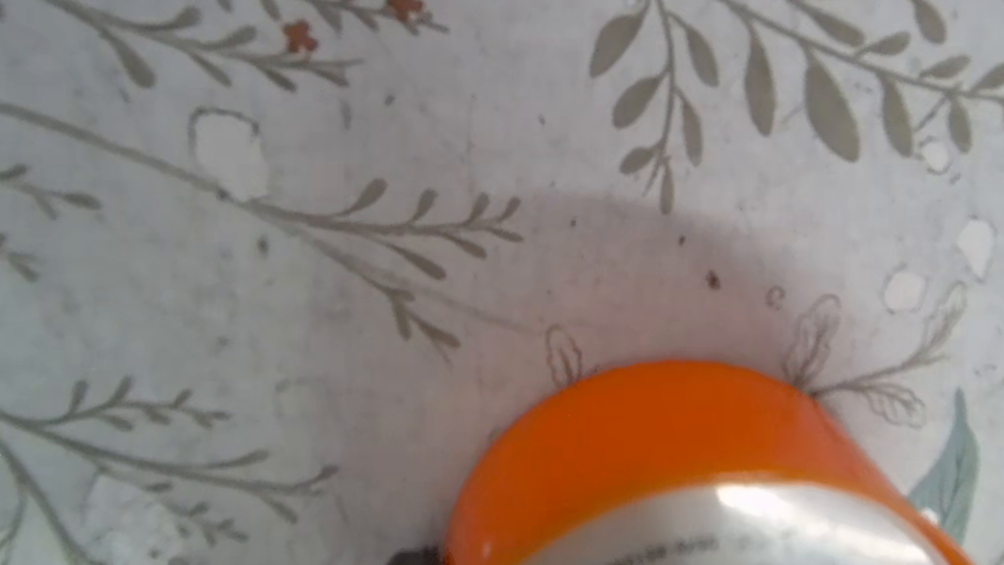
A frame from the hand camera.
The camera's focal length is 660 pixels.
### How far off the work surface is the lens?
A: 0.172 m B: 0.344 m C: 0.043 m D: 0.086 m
D: 0.086 m

